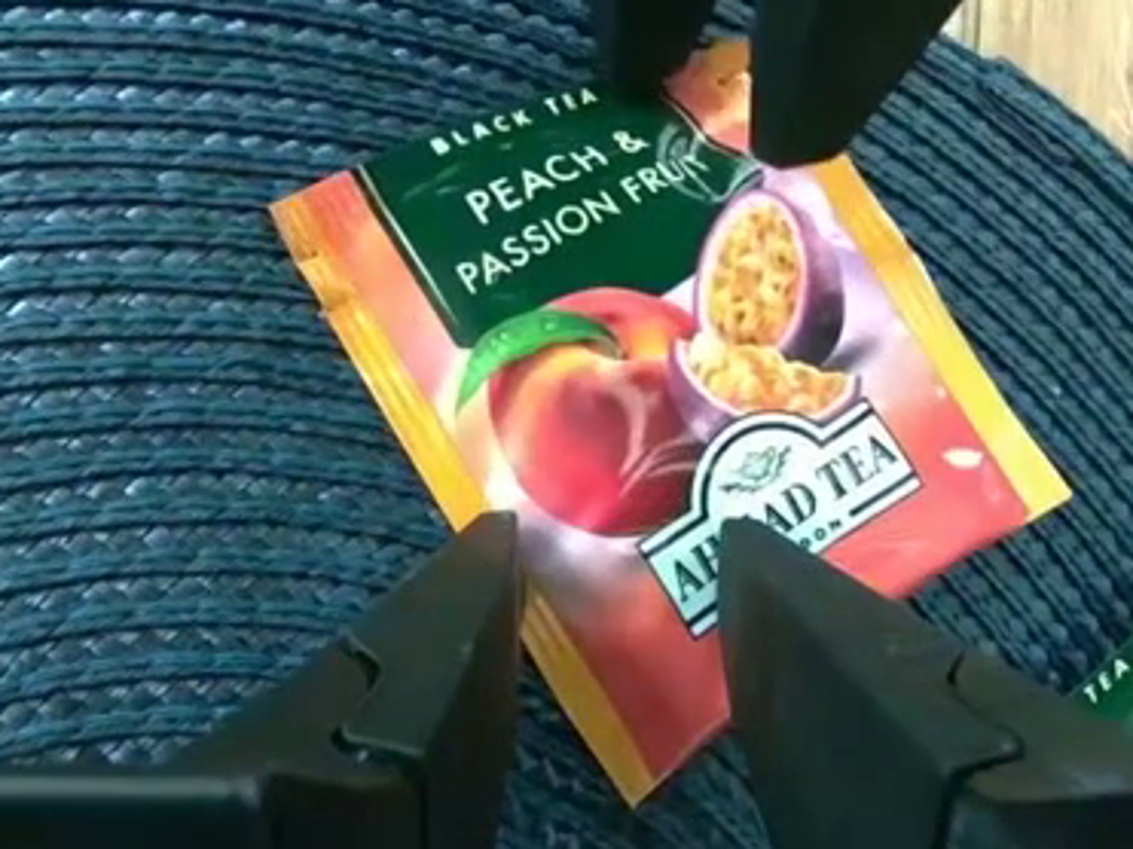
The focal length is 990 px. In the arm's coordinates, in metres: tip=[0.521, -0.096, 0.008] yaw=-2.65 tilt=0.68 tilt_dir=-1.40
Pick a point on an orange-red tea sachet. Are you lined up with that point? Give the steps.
Orange-red tea sachet: pixel (688, 364)
Spot straight below the gripper: (633, 571)
Offset right in the picture ≈ 0.004 m
Offset up in the picture ≈ 0.022 m
Picture right, in the arm's axes = (cos(yaw), sin(yaw)) = (cos(-2.65), sin(-2.65)) = (-0.882, -0.472)
Picture up, in the arm's axes = (-sin(yaw), cos(yaw)) = (0.472, -0.882)
Move = offset right · picture right + offset up · picture up = 0.004 · (-0.882, -0.472) + 0.022 · (0.472, -0.882) = (0.007, -0.021) m
Goal = tip + move = (0.521, -0.096) + (0.007, -0.021) = (0.528, -0.117) m
Length of the move = √(0.007² + (-0.021)²) = 0.022 m
Lined up (within 0.02 m)? 0.022 ≥ 0.02, so no
